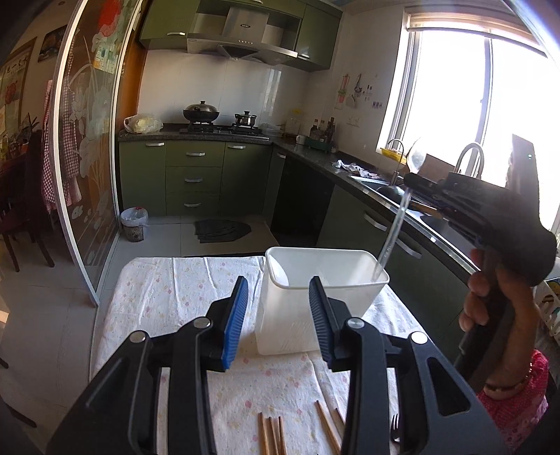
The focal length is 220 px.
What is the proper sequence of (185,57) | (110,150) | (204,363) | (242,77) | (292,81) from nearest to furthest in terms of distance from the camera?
(204,363)
(110,150)
(185,57)
(242,77)
(292,81)

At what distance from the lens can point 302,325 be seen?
239 millimetres

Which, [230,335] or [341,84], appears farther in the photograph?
[341,84]

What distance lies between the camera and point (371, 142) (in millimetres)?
1447

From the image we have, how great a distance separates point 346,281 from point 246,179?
5.489 feet

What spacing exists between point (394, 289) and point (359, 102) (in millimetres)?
1516

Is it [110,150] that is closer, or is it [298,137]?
[110,150]

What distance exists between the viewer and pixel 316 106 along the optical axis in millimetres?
1927

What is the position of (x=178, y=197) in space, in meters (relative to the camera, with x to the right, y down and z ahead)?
(-0.843, -0.273, 1.678)

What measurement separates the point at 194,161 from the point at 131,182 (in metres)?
0.564

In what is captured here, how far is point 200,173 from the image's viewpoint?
163.8 cm

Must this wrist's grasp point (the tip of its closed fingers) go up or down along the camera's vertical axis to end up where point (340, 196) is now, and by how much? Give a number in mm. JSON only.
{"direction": "up", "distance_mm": 196}

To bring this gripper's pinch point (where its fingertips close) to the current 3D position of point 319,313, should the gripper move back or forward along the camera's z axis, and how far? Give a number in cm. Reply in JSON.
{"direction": "back", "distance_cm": 3.6}

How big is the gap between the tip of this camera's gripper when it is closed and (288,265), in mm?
123

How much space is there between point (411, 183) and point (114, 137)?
175.5 centimetres

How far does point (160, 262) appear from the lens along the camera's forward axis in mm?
396

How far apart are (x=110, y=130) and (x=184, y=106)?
87.8cm

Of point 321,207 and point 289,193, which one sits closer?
point 321,207

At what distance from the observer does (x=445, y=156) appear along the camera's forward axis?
3.377 ft

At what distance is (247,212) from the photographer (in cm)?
203.1

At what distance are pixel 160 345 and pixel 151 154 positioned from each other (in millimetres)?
1732

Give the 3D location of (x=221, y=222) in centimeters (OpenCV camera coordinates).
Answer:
(-52.8, -7.5, 195.9)

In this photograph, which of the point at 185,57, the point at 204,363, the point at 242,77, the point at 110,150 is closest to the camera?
the point at 204,363

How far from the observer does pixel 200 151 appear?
5.039ft

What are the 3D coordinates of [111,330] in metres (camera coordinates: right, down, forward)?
(-0.258, 0.156, 0.232)

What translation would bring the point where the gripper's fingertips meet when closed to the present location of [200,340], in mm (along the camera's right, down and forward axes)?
(-29, 6, -61)

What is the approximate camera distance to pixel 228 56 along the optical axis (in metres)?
1.476
